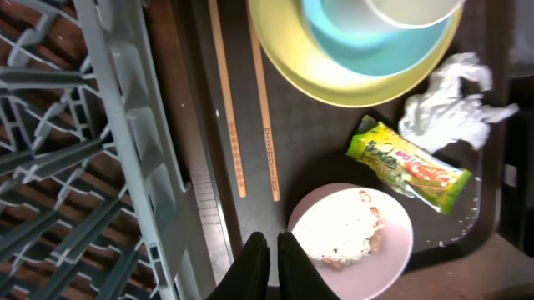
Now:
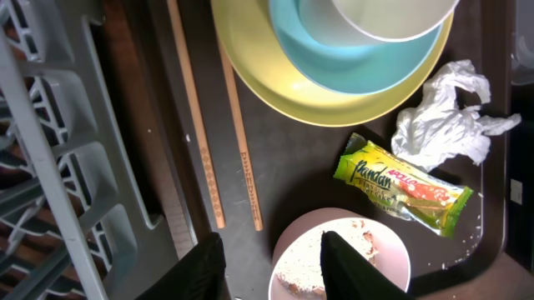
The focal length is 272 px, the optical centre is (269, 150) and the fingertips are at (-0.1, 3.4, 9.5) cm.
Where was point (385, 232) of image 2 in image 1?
[392, 204]
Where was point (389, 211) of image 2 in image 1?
[395, 187]
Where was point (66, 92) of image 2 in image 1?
[126, 62]
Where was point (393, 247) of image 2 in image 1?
[398, 219]
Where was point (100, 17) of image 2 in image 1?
[147, 1]
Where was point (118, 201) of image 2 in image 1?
[162, 160]
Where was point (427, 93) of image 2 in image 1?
[434, 81]
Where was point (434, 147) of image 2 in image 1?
[438, 130]
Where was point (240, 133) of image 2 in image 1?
[264, 109]
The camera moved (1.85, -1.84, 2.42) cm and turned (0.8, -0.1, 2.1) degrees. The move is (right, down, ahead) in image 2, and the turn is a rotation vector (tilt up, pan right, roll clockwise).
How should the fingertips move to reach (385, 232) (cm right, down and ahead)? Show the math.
Match in image 1: (392, 204)
Lens distortion: small
Without the rotation = (392, 204) rotated by (-0.8, 0.1, -2.1) degrees = (395, 203)
Parallax in y = 203 - 232 = -29 px
Pixels from centre = 203 - 150 = 53 px
Depth = (focal length · move down - pixels from centre · move ahead) / parallax = (272 · (-1.84) - 53 · 2.42) / (-29) = (-500.48 - 128.26) / (-29) = -628.74 / (-29) = 21.7 cm
Right of the camera ≈ 9.4 cm
Down from the camera ≈ 6.6 cm
From the fingertips = (right, down, depth) - fingertips = (9.4, 6.6, 21.7) - (-0.1, 3.4, 9.5) = (9.5, 3.2, 12.2) cm
Between the fingers? no
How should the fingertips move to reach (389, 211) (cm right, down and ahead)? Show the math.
Match in image 1: (395, 187)
Lens distortion: small
Without the rotation = (395, 187) rotated by (-0.8, 0.1, -2.1) degrees = (397, 186)
Parallax in y = 186 - 211 = -25 px
Pixels from centre = 186 - 150 = 36 px
Depth = (focal length · move down - pixels from centre · move ahead) / parallax = (272 · (-1.84) - 36 · 2.42) / (-25) = (-500.48 - 87.12) / (-25) = -587.6 / (-25) = 23.5 cm
Right of the camera = (x - centre x) · depth / focal length = (389 - 269) · 23.5 / 272 = 10.4 cm
Down from the camera = (y - centre y) · depth / focal length = (211 - 150) · 23.5 / 272 = 5.3 cm
From the fingertips = (right, down, depth) - fingertips = (10.4, 5.3, 23.5) - (-0.1, 3.4, 9.5) = (10.5, 1.9, 14.0) cm
Between the fingers? no
